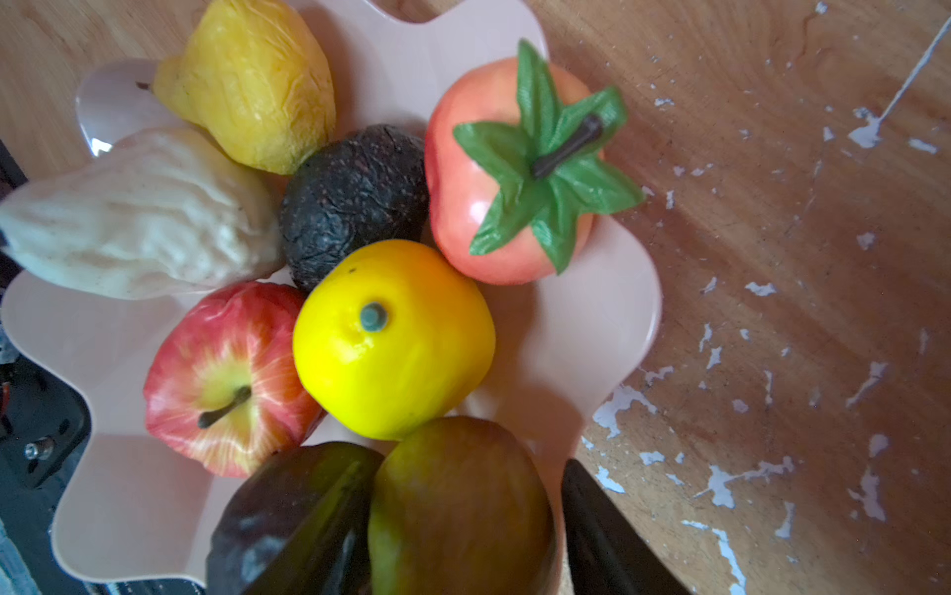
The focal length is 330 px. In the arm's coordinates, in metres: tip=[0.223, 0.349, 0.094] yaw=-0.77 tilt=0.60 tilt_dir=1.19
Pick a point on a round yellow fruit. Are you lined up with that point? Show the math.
Round yellow fruit: pixel (394, 331)
Going straight down, the gripper lands at: (460, 477)
Gap right in the picture ≈ -0.014 m
Gap up in the picture ≈ 0.040 m
Picture right, in the arm's axes = (cos(yaw), sin(yaw)) = (cos(-0.77), sin(-0.77)) = (0.718, -0.696)
Picture up, in the arm's axes = (-sin(yaw), cos(yaw)) = (0.696, 0.718)
Move = gap right × picture right + gap up × picture up = -0.014 × (0.718, -0.696) + 0.040 × (0.696, 0.718) = (0.018, 0.038) m
Target = tip + move = (0.223, 0.349) + (0.018, 0.038) = (0.241, 0.387) m
Length of the move = √(0.018² + 0.038²) = 0.042 m
Lined up (within 0.02 m)? 0.042 ≥ 0.02, so no
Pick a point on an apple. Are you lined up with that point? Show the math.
Apple: pixel (233, 410)
Going straight down, the gripper lands at: (460, 477)
Gap right in the picture ≈ -0.085 m
Gap up in the picture ≈ 0.012 m
Picture right, in the arm's axes = (cos(yaw), sin(yaw)) = (cos(-0.77), sin(-0.77)) = (0.718, -0.696)
Picture up, in the arm's axes = (-sin(yaw), cos(yaw)) = (0.696, 0.718)
Move = gap right × picture right + gap up × picture up = -0.085 × (0.718, -0.696) + 0.012 × (0.696, 0.718) = (-0.053, 0.068) m
Target = tip + move = (0.223, 0.349) + (-0.053, 0.068) = (0.170, 0.417) m
Length of the move = √((-0.053)² + 0.068²) = 0.086 m
Lined up (within 0.02 m)? 0.086 ≥ 0.02, so no
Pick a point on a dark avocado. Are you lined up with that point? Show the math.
Dark avocado: pixel (358, 195)
Going straight down, the gripper lands at: (460, 477)
Gap right in the picture ≈ -0.043 m
Gap up in the picture ≈ 0.086 m
Picture right, in the arm's axes = (cos(yaw), sin(yaw)) = (cos(-0.77), sin(-0.77)) = (0.718, -0.696)
Picture up, in the arm's axes = (-sin(yaw), cos(yaw)) = (0.696, 0.718)
Move = gap right × picture right + gap up × picture up = -0.043 × (0.718, -0.696) + 0.086 × (0.696, 0.718) = (0.029, 0.092) m
Target = tip + move = (0.223, 0.349) + (0.029, 0.092) = (0.252, 0.441) m
Length of the move = √(0.029² + 0.092²) = 0.096 m
Lined up (within 0.02 m)? 0.096 ≥ 0.02, so no
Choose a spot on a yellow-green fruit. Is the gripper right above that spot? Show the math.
Yellow-green fruit: pixel (245, 83)
Going straight down, the gripper lands at: (460, 477)
Gap right in the picture ≈ -0.070 m
Gap up in the picture ≈ 0.114 m
Picture right, in the arm's axes = (cos(yaw), sin(yaw)) = (cos(-0.77), sin(-0.77)) = (0.718, -0.696)
Picture up, in the arm's axes = (-sin(yaw), cos(yaw)) = (0.696, 0.718)
Move = gap right × picture right + gap up × picture up = -0.070 × (0.718, -0.696) + 0.114 × (0.696, 0.718) = (0.029, 0.131) m
Target = tip + move = (0.223, 0.349) + (0.029, 0.131) = (0.252, 0.480) m
Length of the move = √(0.029² + 0.131²) = 0.134 m
Lined up (within 0.02 m)? 0.134 ≥ 0.02, so no
